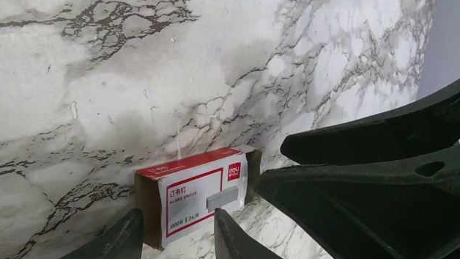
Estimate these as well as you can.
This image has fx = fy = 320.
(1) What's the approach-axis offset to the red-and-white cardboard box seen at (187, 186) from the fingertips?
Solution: 14 mm along the approach axis.
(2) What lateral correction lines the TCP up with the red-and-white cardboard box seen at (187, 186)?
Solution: Close to 4 mm right.
